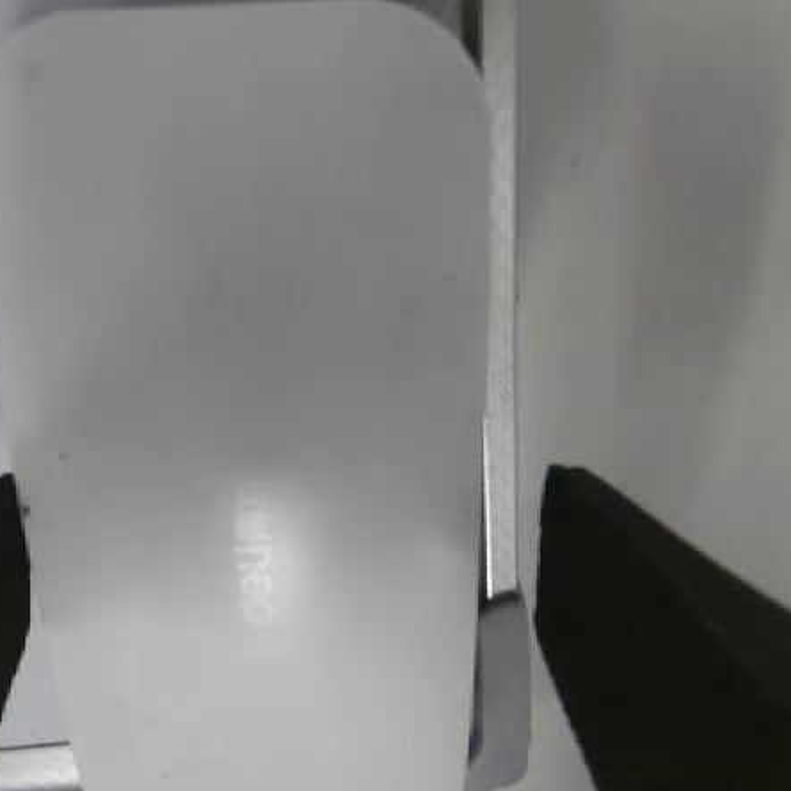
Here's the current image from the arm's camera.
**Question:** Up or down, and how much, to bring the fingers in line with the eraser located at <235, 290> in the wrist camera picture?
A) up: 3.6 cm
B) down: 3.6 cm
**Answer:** A

